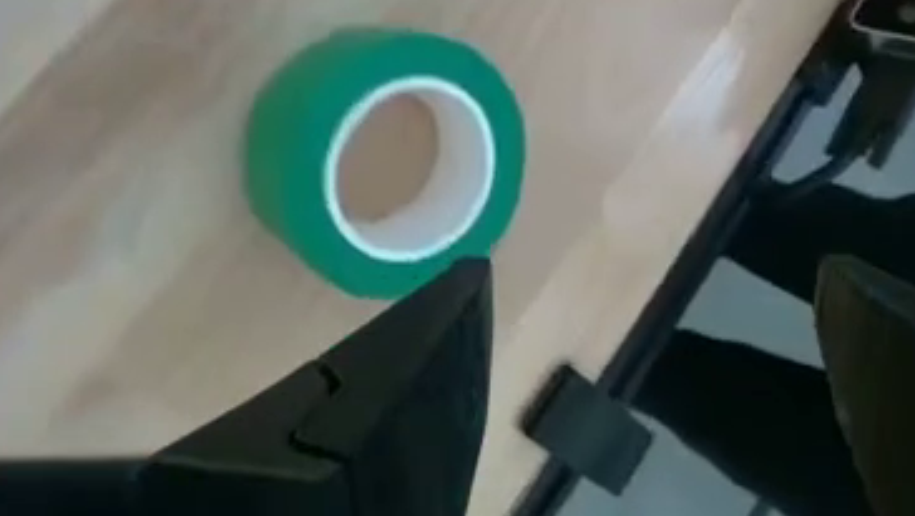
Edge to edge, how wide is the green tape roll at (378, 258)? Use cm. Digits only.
6.4
